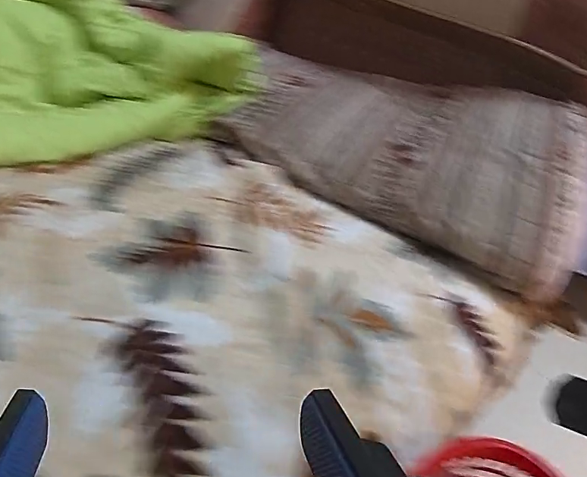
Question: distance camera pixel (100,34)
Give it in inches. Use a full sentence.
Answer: Looking through the camera, pixel (100,34) is about 25.5 in away.

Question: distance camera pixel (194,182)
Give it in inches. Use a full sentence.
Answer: Looking through the camera, pixel (194,182) is about 23.6 in away.

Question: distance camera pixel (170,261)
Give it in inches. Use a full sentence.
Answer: Looking through the camera, pixel (170,261) is about 17.0 in away.

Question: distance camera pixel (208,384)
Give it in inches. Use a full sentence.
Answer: Looking through the camera, pixel (208,384) is about 12.0 in away.

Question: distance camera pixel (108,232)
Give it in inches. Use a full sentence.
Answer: Looking through the camera, pixel (108,232) is about 17.6 in away.

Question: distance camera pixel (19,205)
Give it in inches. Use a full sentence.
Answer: Looking through the camera, pixel (19,205) is about 15.9 in away.

